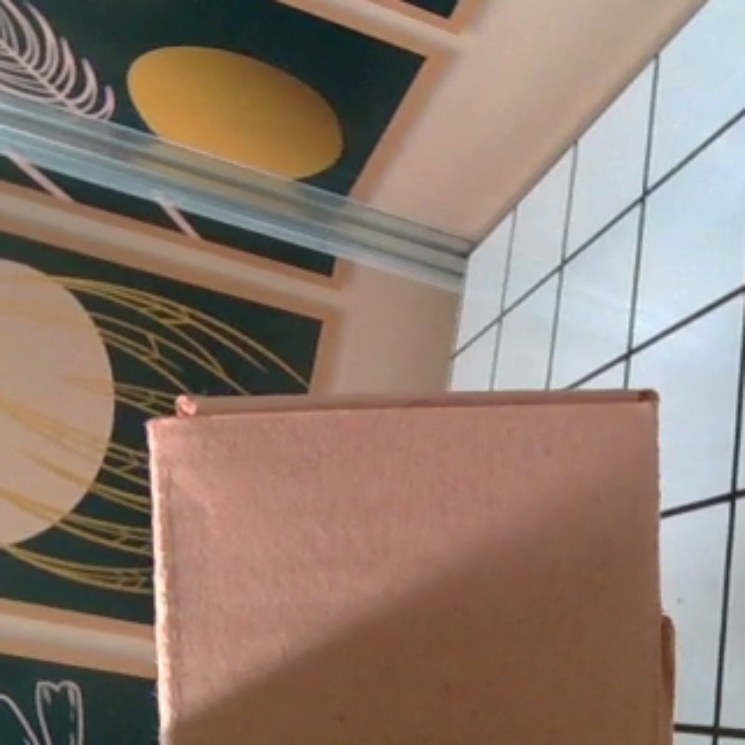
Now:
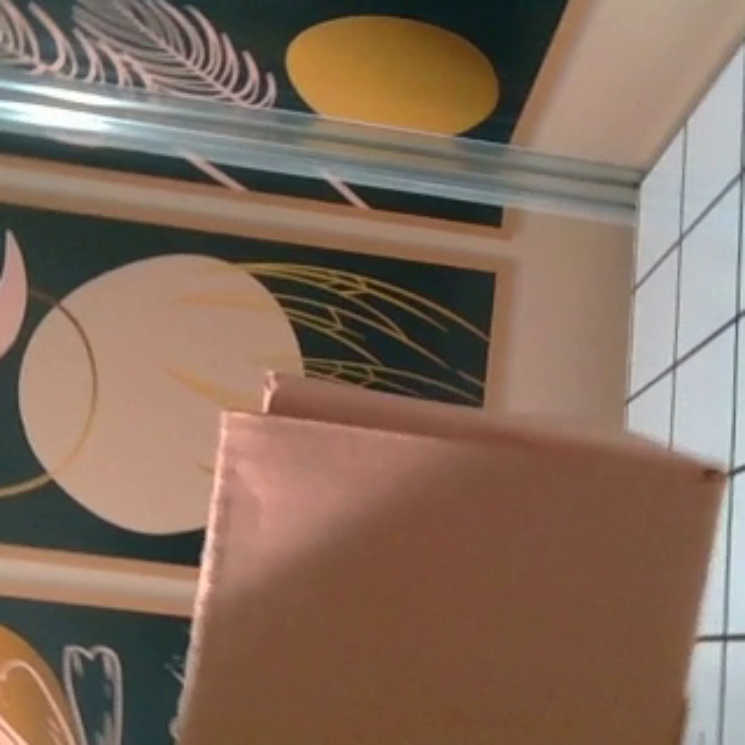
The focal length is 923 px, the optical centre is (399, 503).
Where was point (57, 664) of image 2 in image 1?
out of view
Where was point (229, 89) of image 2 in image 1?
[63, 94]
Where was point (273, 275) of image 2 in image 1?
[91, 293]
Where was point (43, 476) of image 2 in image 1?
out of view
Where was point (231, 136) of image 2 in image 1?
[60, 142]
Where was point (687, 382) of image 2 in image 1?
hidden
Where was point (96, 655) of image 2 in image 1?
out of view
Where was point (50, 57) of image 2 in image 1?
out of view
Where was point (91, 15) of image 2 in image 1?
out of view
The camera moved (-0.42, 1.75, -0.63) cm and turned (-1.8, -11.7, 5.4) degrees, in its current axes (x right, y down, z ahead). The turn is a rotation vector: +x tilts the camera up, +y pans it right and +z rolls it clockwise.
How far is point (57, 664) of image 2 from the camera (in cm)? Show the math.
In image 1: out of view, so can't triangulate
Depth by eye ≈ 77.8 cm
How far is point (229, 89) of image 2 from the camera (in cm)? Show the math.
In image 1: (63, 94)
Lens distortion: small
Corrected for the turn = (63, 94) rotated by (1.8, 11.7, -5.4) degrees = (225, 106)
Parallax in y = 106 - 89 = 17 px
Pixels from centre = 106 - 503 = -397 px
Depth = (focal length * move down - pixels from centre * move ahead) / parallax = (923 * 1.75 - (-397) * (-0.63)) / 17 = (1615.25 - 250.11) / 17 = 1365.14 / 17 = 80.3 cm
